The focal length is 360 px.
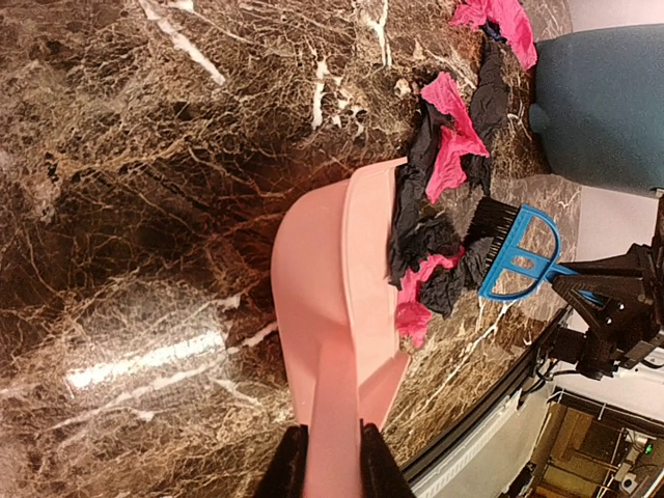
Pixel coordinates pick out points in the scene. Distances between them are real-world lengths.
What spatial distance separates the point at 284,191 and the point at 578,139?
34.6cm

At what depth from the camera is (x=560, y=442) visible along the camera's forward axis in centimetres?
411.6

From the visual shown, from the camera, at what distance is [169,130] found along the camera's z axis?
13.2 cm

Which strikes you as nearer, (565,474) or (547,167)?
(547,167)

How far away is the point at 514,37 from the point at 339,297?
1.008ft

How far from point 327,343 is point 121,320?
8.7cm

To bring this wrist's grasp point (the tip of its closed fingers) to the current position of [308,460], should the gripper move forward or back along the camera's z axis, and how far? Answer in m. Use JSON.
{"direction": "back", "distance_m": 0.020}

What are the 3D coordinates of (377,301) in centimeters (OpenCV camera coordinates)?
(3.3, 3.2, 21.8)

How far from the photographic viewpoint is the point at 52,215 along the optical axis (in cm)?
10.8

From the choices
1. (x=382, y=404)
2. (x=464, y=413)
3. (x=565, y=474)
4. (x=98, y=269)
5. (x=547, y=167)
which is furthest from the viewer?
(x=565, y=474)

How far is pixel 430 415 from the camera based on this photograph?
311 mm

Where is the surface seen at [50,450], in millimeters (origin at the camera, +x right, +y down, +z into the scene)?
(-126, 93, 112)

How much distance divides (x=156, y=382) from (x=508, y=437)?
0.652m

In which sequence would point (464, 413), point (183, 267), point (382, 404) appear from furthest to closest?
1. point (464, 413)
2. point (382, 404)
3. point (183, 267)

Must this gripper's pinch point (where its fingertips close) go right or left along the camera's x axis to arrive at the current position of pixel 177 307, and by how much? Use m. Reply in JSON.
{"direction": "left", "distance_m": 0.067}

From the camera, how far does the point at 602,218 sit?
1.927 ft

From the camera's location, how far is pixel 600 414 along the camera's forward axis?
638 millimetres

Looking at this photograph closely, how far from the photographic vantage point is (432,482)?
0.354 meters

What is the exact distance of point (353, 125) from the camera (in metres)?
0.192

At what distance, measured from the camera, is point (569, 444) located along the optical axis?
13.237 feet

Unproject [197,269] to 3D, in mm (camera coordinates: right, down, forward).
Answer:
(-55, 9, 151)

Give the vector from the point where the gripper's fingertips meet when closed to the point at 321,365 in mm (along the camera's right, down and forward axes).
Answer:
(-3, -17, 18)

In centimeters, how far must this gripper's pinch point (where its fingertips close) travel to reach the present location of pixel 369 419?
10.3

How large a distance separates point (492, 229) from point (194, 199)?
0.732 ft

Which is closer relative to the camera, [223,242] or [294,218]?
[294,218]

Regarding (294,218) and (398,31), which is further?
(398,31)

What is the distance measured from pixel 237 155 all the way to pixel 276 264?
5.7cm
